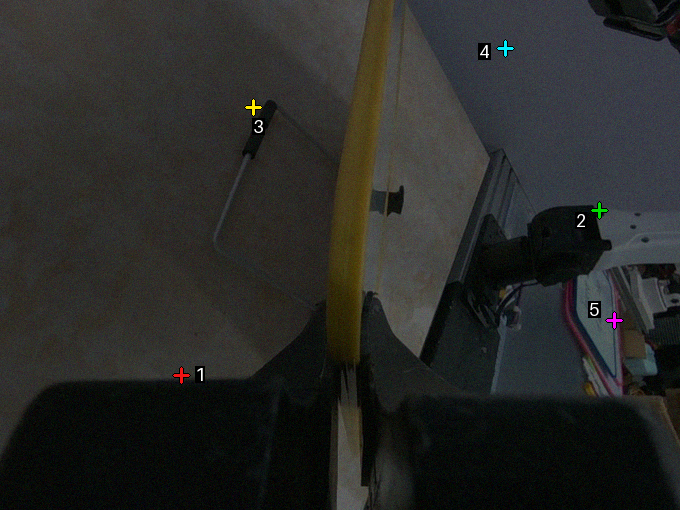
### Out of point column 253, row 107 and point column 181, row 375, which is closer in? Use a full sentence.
Between point column 253, row 107 and point column 181, row 375, the one that comes first in depth is point column 181, row 375.

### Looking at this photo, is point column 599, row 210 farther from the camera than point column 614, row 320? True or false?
false

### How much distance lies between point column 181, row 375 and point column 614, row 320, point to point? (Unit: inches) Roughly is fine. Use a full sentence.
A straight line from point column 181, row 375 to point column 614, row 320 would be 46 inches long.

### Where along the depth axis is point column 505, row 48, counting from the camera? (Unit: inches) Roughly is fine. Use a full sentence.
In camera coordinates, point column 505, row 48 has a depth of 26 inches.

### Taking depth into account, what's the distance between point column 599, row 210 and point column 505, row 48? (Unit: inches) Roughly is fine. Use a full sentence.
From point column 599, row 210 to point column 505, row 48 it is 13 inches.

